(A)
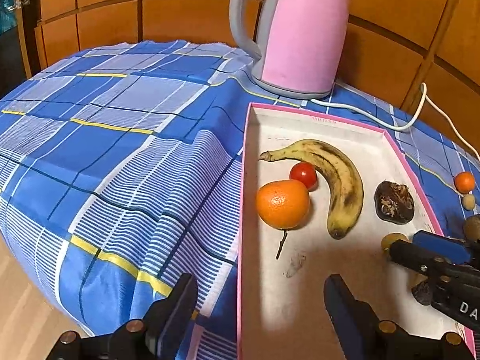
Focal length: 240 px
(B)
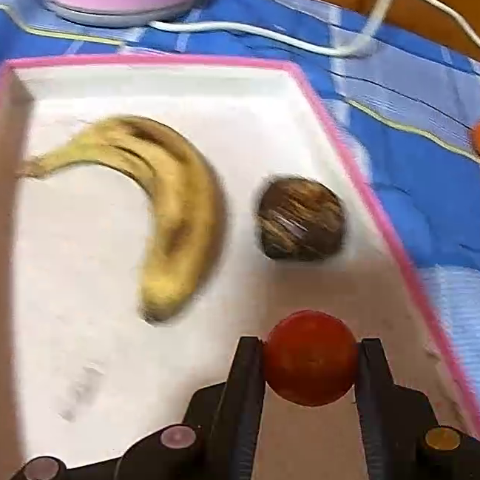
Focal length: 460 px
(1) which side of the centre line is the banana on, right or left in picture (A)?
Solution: Right
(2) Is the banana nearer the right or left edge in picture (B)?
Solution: Left
